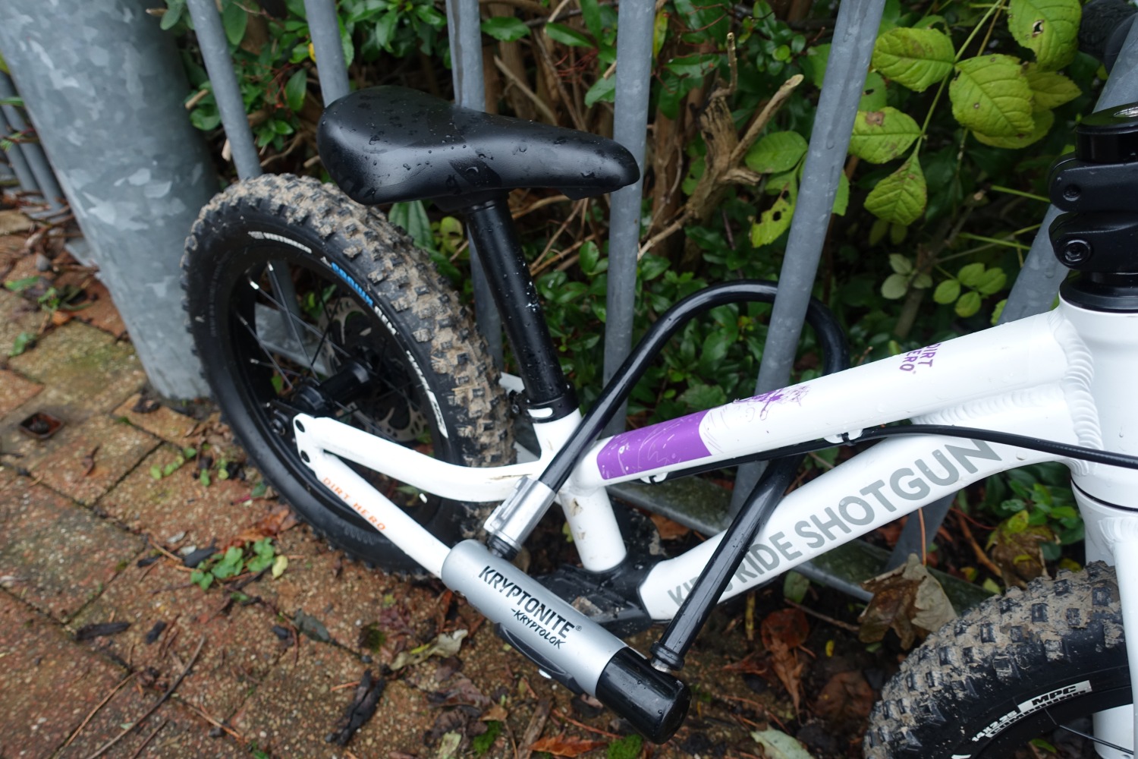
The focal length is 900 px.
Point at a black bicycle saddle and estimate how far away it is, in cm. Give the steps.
Location: (457, 150)
Edges: (316, 136), (637, 168)
Apparent size = √((637 - 316)² + (168 - 136)²) = 323 px
True size ≈ 19.4 cm
Depth = focal length · true size / apparent size = 900 · 19.4 / 323 = 54.1 cm
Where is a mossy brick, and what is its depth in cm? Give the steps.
Location: (183, 631)
Edges: (102, 595), (270, 668)
Apparent size = √((270 - 102)² + (668 - 595)²) = 183 px
True size ≈ 15.9 cm
Depth = focal length · true size / apparent size = 900 · 15.9 / 183 = 78.2 cm
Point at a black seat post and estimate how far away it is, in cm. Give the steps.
Location: (519, 309)
Edges: (482, 197), (557, 417)
Apparent size = √((557 - 482)² + (417 - 197)²) = 232 px
True size ≈ 15.4 cm
Depth = focal length · true size / apparent size = 900 · 15.4 / 232 = 59.7 cm
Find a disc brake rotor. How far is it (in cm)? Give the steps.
Location: (386, 373)
Edges: (336, 298), (412, 442)
Apparent size = √((412 - 336)² + (442 - 298)²) = 163 px
True size ≈ 14.1 cm
Depth = focal length · true size / apparent size = 900 · 14.1 / 163 = 77.9 cm
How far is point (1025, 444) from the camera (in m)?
0.46
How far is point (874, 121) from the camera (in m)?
0.61
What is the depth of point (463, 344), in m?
0.64
